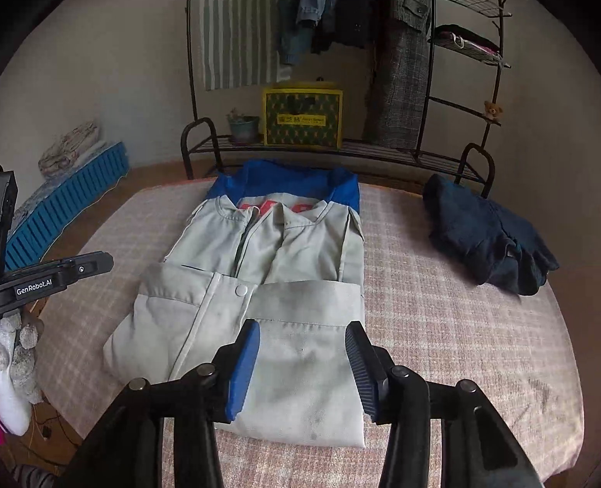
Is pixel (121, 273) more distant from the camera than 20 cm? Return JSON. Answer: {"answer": true}
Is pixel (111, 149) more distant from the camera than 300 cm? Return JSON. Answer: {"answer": false}
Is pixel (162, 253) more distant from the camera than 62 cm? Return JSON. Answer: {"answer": false}
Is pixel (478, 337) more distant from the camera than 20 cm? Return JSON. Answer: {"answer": true}
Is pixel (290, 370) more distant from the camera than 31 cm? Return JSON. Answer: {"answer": false}
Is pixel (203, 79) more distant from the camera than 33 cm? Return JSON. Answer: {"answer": true}
